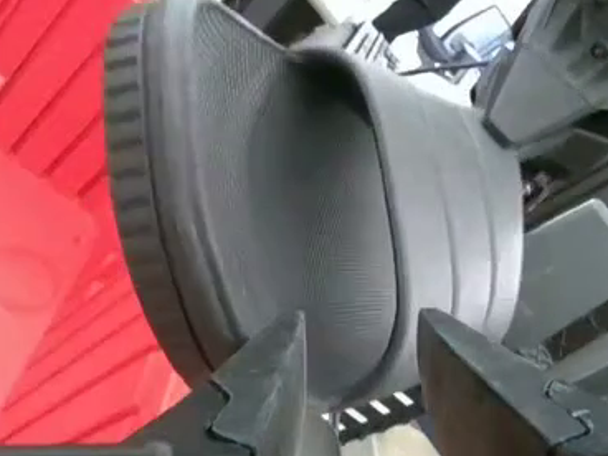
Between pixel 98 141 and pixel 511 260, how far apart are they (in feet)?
1.174

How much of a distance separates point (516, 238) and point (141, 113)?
11.6 centimetres

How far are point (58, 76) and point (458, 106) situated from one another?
33.6 centimetres

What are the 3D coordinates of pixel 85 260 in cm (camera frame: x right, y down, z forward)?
(-18.2, 2.7, 44.3)

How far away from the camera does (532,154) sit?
0.636 feet

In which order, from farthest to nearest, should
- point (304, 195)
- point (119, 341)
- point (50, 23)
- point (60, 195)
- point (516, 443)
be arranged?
point (60, 195) → point (50, 23) → point (119, 341) → point (304, 195) → point (516, 443)

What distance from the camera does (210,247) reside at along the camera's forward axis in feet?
0.339

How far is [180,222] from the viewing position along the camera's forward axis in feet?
0.330

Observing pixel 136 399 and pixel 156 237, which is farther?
pixel 136 399

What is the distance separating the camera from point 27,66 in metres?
0.397

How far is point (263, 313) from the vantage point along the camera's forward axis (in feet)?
0.381

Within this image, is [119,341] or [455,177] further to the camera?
[119,341]

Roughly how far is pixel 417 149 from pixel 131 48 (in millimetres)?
72

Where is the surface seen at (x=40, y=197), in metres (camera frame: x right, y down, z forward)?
(-0.218, -0.025, 0.442)

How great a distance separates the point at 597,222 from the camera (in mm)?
1455

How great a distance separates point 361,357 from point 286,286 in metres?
0.026

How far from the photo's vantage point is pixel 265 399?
68 millimetres

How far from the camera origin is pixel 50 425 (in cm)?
26.3

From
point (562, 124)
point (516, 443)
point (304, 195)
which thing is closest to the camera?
point (516, 443)

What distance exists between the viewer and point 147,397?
0.707 feet

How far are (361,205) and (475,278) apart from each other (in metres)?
0.038

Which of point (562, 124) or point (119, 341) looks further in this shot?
point (119, 341)

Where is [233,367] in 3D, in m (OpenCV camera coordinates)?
(-0.010, 0.020, 0.077)
